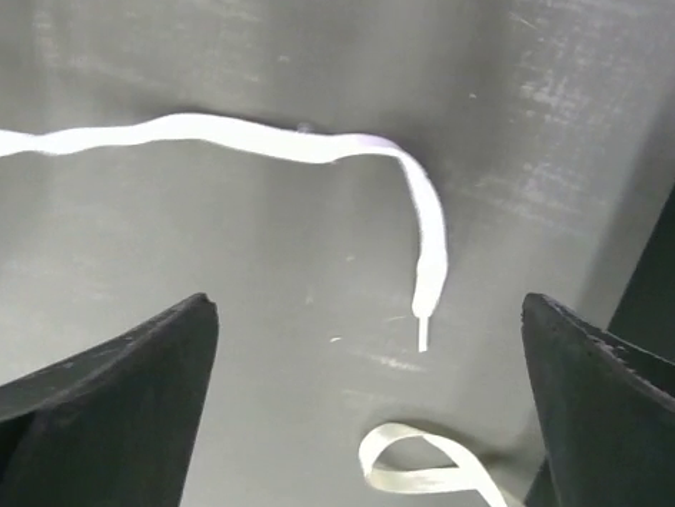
Q: closer one? point [198, 310] / point [341, 139]
A. point [341, 139]
B. point [198, 310]
A: B
Q: depth from camera for point [212, 99]
A. 337mm
B. 93mm
C. 177mm
D. 49mm
A: C
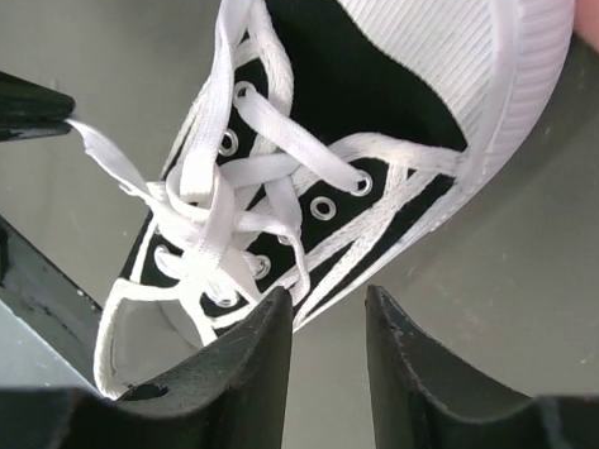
Q: closer one? point [180, 197] / point [34, 444]
A. point [34, 444]
B. point [180, 197]
A: A
Q: depth from camera for point [258, 277]
A. 167mm
B. 80mm
A: A
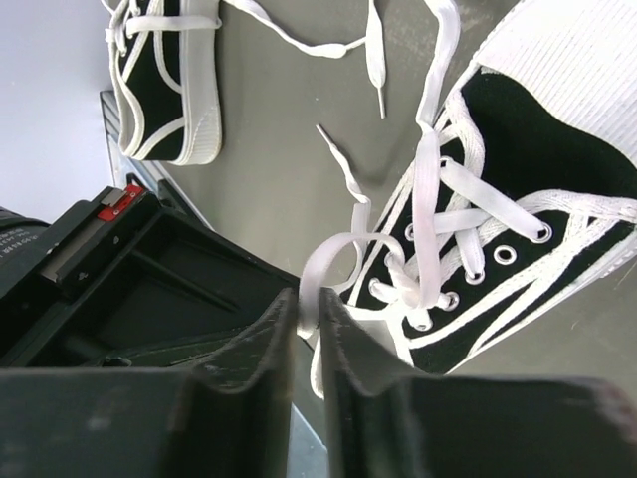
Q: closer one? point [128, 152] / point [210, 279]
A. point [128, 152]
B. point [210, 279]
A: B
Q: depth from camera for point [37, 458]
A. 29mm
B. 17mm
A: A
